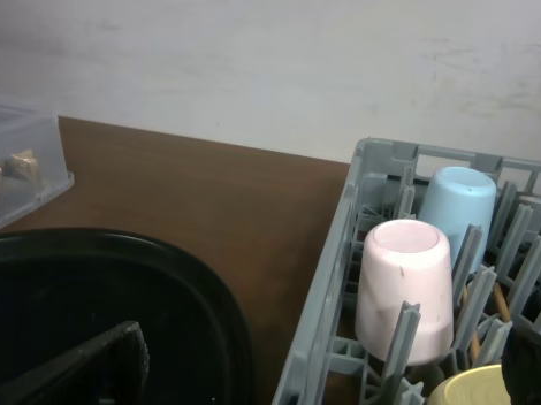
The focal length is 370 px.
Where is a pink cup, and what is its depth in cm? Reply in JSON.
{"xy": [406, 259], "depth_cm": 23.7}
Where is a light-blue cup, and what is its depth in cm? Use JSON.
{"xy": [457, 206], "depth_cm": 32.8}
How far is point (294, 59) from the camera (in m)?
0.577
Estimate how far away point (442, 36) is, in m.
0.518
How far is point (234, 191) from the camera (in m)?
0.520
